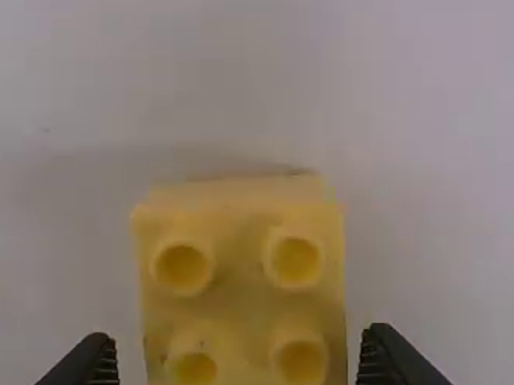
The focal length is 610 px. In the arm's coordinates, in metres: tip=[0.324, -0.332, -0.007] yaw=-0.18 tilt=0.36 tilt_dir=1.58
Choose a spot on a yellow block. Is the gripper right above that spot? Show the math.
Yellow block: pixel (243, 308)
Going straight down, the gripper lands at: (239, 362)
Gap right in the image ≈ 0.001 m
Gap up in the image ≈ 0.011 m
Image right, in the arm's axes = (cos(yaw), sin(yaw)) = (cos(-0.18), sin(-0.18)) = (0.984, -0.179)
Image up, in the arm's axes = (-sin(yaw), cos(yaw)) = (0.179, 0.984)
Move = gap right · image right + gap up · image up = 0.001 · (0.984, -0.179) + 0.011 · (0.179, 0.984) = (0.003, 0.011) m
Target = tip + move = (0.324, -0.332) + (0.003, 0.011) = (0.327, -0.321) m
Length of the move = √(0.003² + 0.011²) = 0.011 m
Lined up (within 0.02 m)? 0.011 < 0.02, so yes
